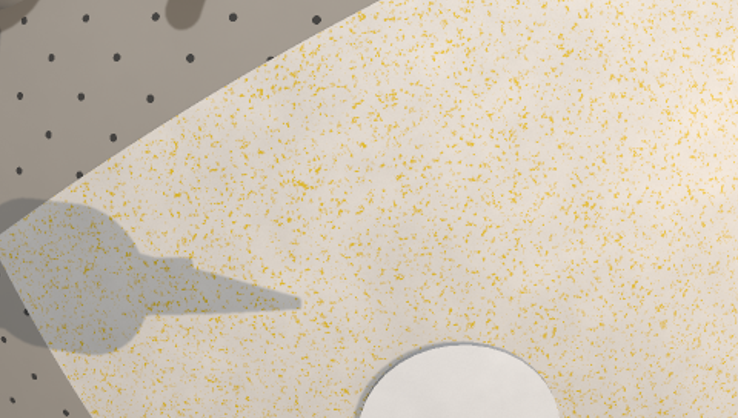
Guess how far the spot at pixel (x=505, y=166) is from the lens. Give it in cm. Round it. ~26 cm.
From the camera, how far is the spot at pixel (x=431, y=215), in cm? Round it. ~27 cm.
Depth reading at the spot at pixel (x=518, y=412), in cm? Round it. ~28 cm.
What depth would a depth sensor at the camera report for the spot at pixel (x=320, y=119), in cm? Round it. ~27 cm.
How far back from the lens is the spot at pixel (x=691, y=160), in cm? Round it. ~25 cm.
